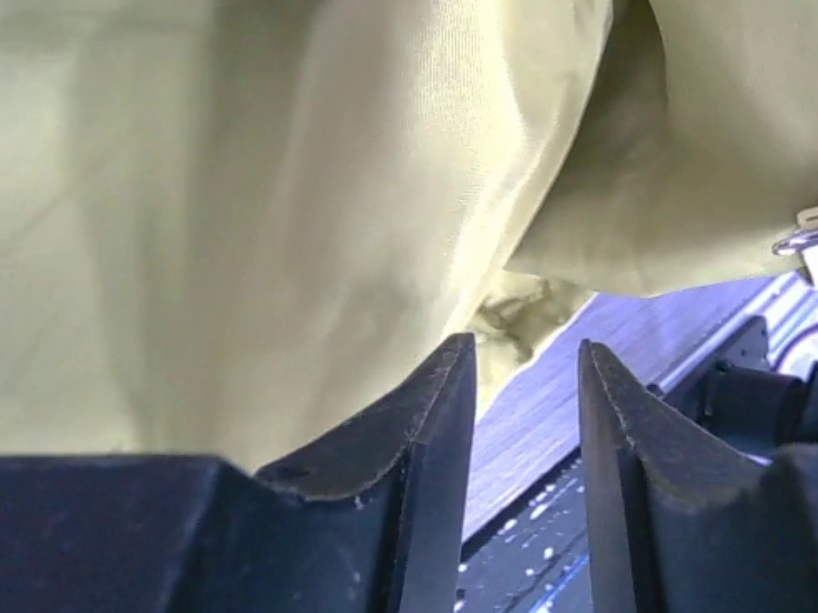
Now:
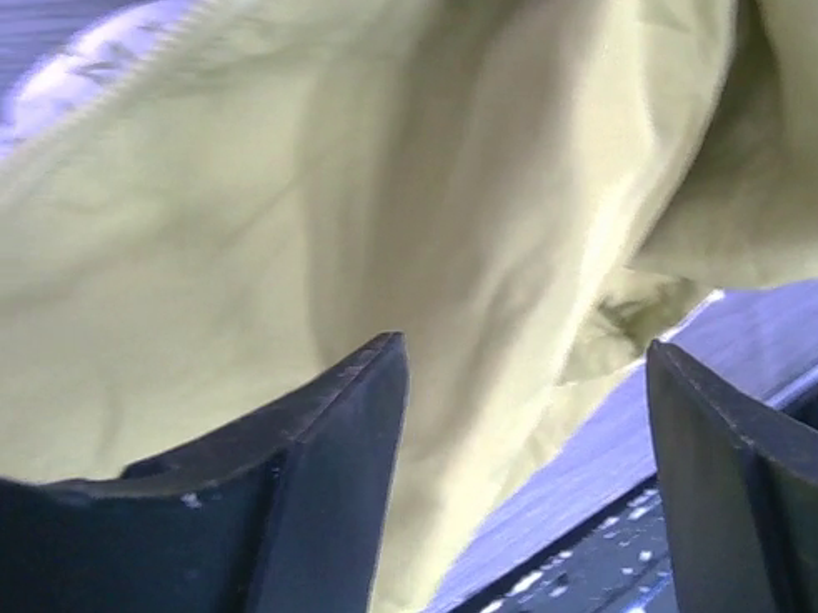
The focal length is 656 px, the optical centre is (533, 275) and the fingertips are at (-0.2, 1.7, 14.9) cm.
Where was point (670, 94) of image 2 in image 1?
[540, 72]
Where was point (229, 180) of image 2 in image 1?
out of view
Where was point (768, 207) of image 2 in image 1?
[652, 205]
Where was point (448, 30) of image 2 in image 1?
out of view
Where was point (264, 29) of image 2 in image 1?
out of view
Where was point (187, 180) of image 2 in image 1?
out of view
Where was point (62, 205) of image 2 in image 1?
out of view
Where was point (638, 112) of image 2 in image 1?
[503, 93]
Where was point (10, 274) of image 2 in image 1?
out of view
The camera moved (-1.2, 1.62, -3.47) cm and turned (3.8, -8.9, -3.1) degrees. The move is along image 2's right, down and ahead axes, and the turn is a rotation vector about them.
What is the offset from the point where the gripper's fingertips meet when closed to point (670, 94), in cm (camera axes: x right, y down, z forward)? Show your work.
Same point in image 1: (540, 72)
Lens distortion: small
Corrected for the turn = (540, 72) rotated by (-3.8, 8.9, 3.1) degrees = (652, 120)
Parallax in y = 120 - 94 = 26 px
Pixels from centre = 120 - 275 = -155 px
Depth = (focal length * move down - pixels from centre * move ahead) / parallax = (656 * 1.62 - (-155) * (-3.47)) / 26 = (1062.72 - 537.85) / 26 = 524.87 / 26 = 20.2 cm
Right of the camera = (x - centre x) * depth / focal length = (670 - 533) * 20.2 / 656 = 4.2 cm
Down from the camera = (y - centre y) * depth / focal length = (94 - 275) * 20.2 / 656 = -5.6 cm
From the fingertips = (right, down, depth) - fingertips = (4.2, -5.6, 20.2) - (-0.2, 1.7, 14.9) = (4.4, -7.3, 5.3) cm
If I closed now, would that point be between the fingertips? no
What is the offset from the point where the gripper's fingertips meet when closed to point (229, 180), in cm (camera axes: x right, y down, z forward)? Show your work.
Same point in image 1: out of view, so can't triangulate
Depth ~ 21.0 cm
Right of the camera = (x - centre x) * depth / focal length = (229 - 533) * 21.0 / 656 = -9.7 cm
Down from the camera = (y - centre y) * depth / focal length = (180 - 275) * 21.0 / 656 = -3.0 cm
From the fingertips = (right, down, depth) - fingertips = (-9.7, -3.0, 21.0) - (-0.2, 1.7, 14.9) = (-9.5, -4.7, 6.1) cm
If I closed now, would that point be between the fingertips? no
